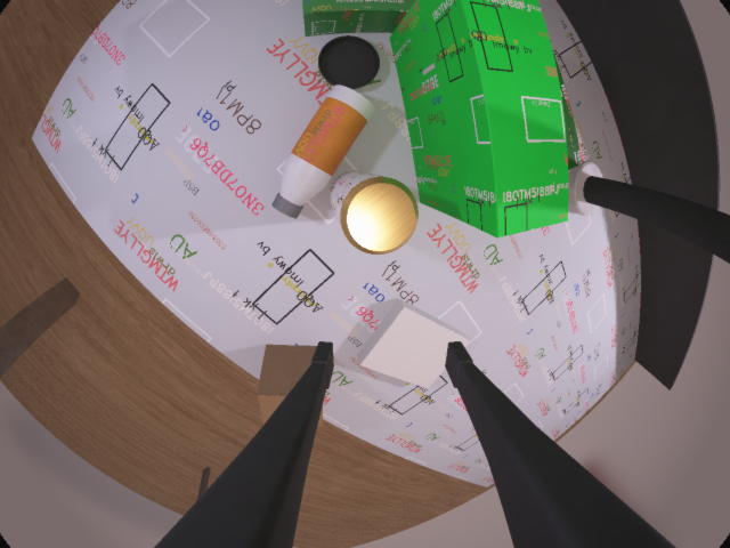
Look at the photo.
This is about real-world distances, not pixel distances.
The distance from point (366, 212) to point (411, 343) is 23.7cm.
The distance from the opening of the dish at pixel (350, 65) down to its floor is 1.0cm.
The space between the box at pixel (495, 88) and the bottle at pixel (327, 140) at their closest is 4.0cm.
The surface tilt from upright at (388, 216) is 90°.
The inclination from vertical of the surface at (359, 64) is 90°.
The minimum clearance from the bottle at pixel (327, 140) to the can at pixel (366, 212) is 0.6cm.
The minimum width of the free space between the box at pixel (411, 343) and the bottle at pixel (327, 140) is 16.4cm.
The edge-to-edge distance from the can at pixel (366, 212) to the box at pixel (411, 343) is 11.8cm.
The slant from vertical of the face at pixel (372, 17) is 0°.
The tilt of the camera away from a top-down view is 25°.
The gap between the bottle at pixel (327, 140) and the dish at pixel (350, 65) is 0.5cm.
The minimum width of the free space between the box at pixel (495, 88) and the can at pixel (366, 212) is 4.8cm.
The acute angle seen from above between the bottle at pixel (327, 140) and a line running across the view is 57°.
